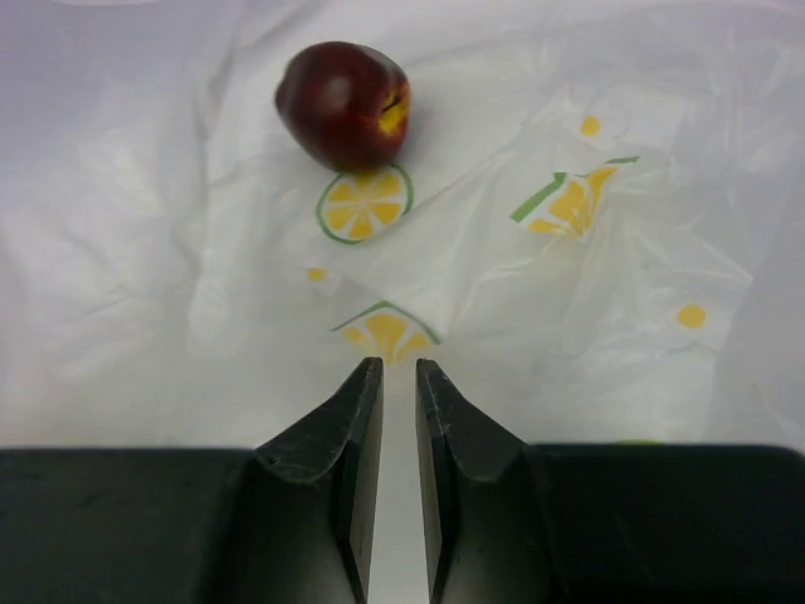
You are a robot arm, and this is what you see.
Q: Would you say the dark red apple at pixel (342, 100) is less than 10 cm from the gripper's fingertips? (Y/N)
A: N
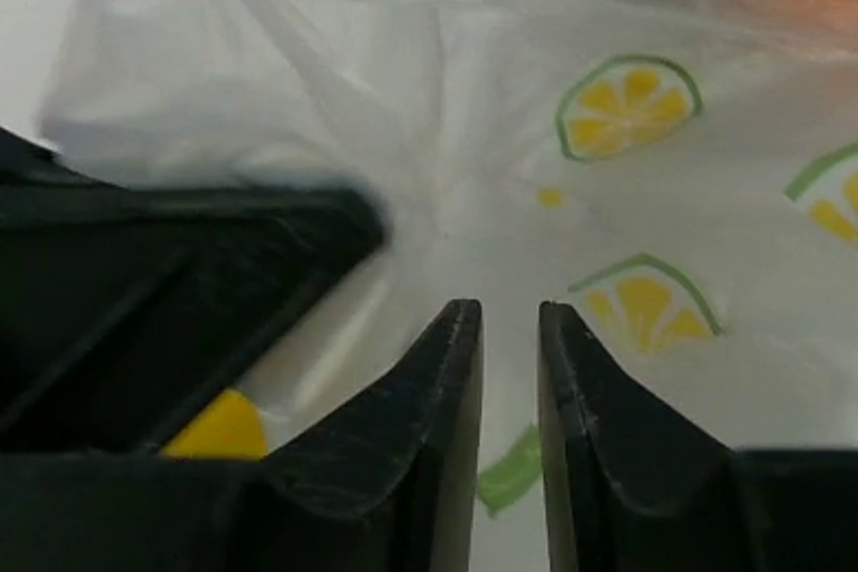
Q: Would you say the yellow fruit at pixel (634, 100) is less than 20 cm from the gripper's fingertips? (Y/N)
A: N
